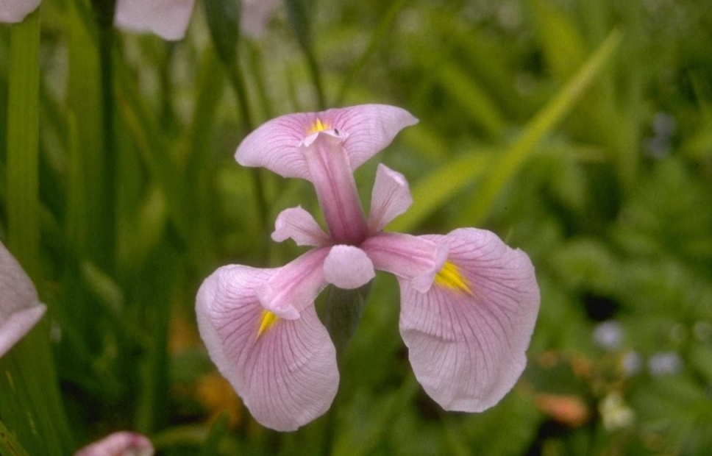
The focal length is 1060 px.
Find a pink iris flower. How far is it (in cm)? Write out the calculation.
Position in the image: (428, 269)
Opposite edges: (225, 266), (528, 343)
Span in the image = √((528 − 225)² + (343 − 266)²) = 313 px
Real span ≈ 10.9 cm
Distance from the camera = focal length × real span / span in the image = 1060 × 10.9 / 313 = 36.9 cm
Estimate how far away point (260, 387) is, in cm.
36.4
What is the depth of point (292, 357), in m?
0.367
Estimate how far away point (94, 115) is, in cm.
51.2
